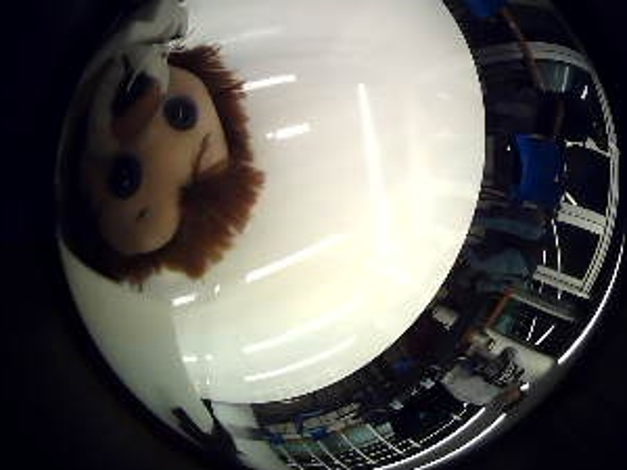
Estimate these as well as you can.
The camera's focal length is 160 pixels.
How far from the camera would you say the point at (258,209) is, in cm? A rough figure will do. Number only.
9
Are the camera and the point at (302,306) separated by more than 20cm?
no
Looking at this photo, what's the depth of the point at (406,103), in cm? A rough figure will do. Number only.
8
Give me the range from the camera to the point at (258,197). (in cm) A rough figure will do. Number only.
9
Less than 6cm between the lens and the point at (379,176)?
no
